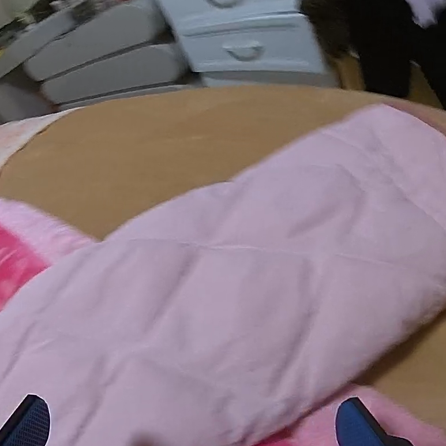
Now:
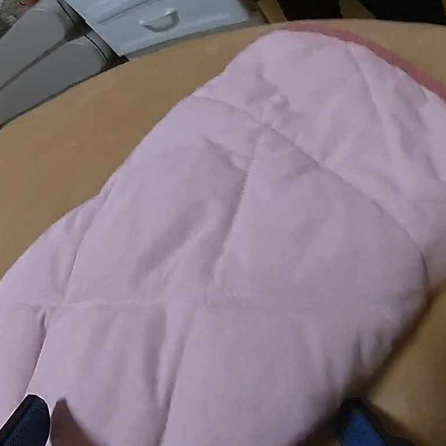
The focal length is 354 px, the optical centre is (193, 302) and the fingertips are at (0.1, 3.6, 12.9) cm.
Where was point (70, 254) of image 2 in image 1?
[220, 213]
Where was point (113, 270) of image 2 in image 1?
[268, 230]
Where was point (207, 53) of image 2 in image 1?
[321, 103]
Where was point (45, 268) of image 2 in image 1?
[192, 219]
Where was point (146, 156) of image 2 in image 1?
[286, 165]
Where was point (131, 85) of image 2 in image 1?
[250, 107]
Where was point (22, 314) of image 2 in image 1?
[169, 247]
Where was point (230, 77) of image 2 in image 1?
[351, 129]
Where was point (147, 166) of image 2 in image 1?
[292, 172]
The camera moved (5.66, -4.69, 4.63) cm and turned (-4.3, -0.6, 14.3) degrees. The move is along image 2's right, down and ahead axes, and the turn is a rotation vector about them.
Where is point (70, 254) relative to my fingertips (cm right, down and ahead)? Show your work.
Match in image 1: (220, 213)
Lens distortion: small
With the camera's turn undone = (220, 213) rotated by (4.3, 0.6, -14.3) degrees = (198, 180)
Disparity in x = 198 − 70 = 128 px
Pixels from centre = 198 − 193 = 5 px
Depth = (focal length × move right − pixels from centre × move ahead) ÷ disparity = (354 × 5.66 − 5 × 4.63) ÷ 128 = (2003.64 − 23.15) ÷ 128 = 1980.49 ÷ 128 = 15.5 cm
Right of the camera ≈ -5.7 cm
Down from the camera ≈ -2.2 cm
From the fingertips = (right, down, depth) − fingertips = (-5.7, -2.2, 15.5) − (0.1, 3.6, 12.9) = (-5.8, -5.8, 2.6) cm
Between the fingers? no
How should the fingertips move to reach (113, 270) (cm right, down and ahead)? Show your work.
Match in image 1: (268, 230)
Lens distortion: small
With the camera's turn undone = (268, 230) rotated by (4.3, 0.6, -14.3) degrees = (249, 185)
Disparity in x = 249 − 113 = 136 px
Pixels from centre = 249 − 193 = 56 px
Depth = (focal length × move right − pixels from centre × move ahead) ÷ disparity = (354 × 5.66 − 56 × 4.63) ÷ 136 = (2003.64 − 259.28) ÷ 136 = 1744.36 ÷ 136 = 12.8 cm
Right of the camera = (x − centre x) × depth ÷ focal length = (113 − 193) × 12.8 ÷ 354 = -2.9 cm
Down from the camera = (y − centre y) × depth ÷ focal length = (270 − 302) × 12.8 ÷ 354 = -1.2 cm
From the fingertips = (right, down, depth) − fingertips = (-2.9, -1.2, 12.8) − (0.1, 3.6, 12.9) = (-3.0, -4.8, -0.1) cm
Between the fingers? no
